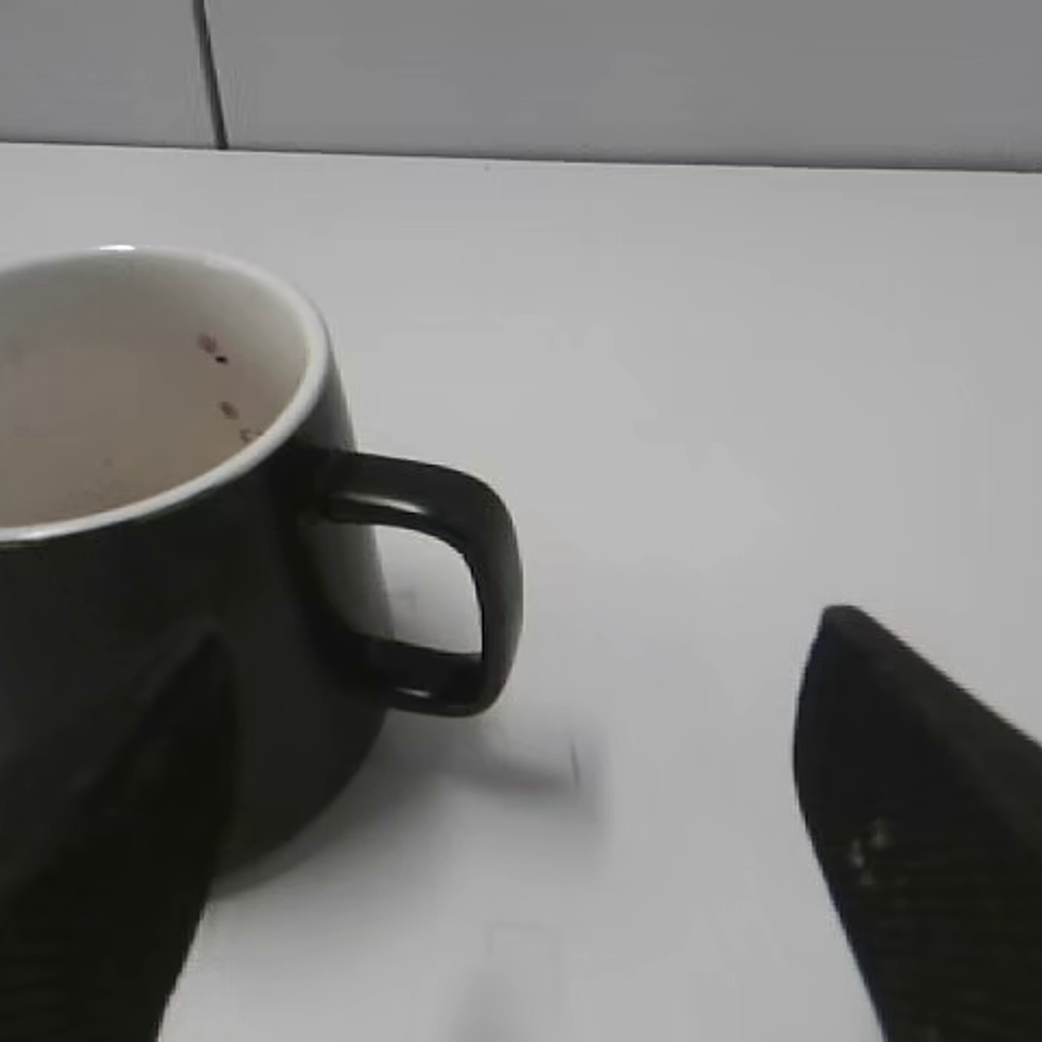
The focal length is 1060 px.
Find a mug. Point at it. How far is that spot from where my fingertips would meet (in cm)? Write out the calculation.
Where the fingertips would meet: at (524, 705), depth: about 12.1 cm
Mug: at (98, 454), depth: about 22.0 cm
Ahead = object depth - fingertip depth = 22.0 - 12.1 = 9.9 cm
Right of the fingertips: about -8.8 cm
Down from the fingertips: about -3.1 cm
Total distance = sqrt(ahead^2 + right^2 + down^2) = sqrt(9.9^2 + (-8.8)^2 + (-3.1)^2) = 13.6 cm
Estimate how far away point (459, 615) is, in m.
0.246
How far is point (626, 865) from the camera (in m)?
0.202
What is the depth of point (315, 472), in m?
0.168
